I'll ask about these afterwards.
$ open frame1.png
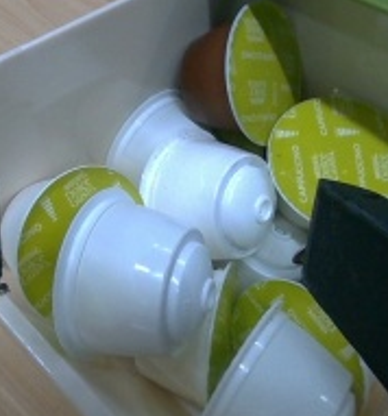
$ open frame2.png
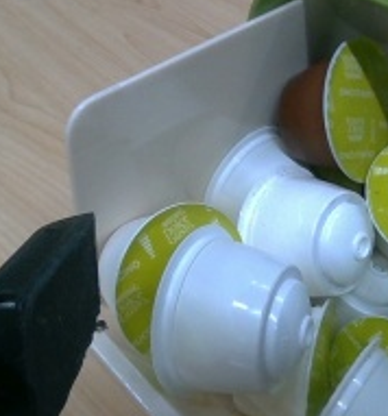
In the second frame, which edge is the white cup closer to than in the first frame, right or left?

Right

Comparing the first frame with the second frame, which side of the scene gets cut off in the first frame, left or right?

Left

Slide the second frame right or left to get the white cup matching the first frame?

Left

